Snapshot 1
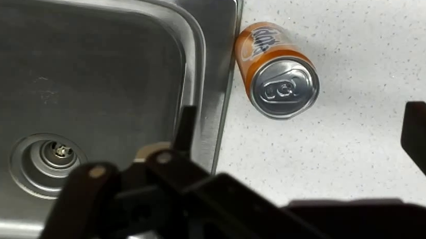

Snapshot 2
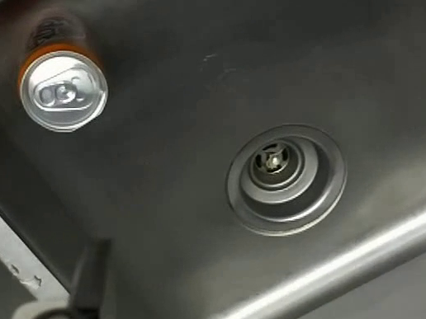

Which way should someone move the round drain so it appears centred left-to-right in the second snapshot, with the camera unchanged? Left
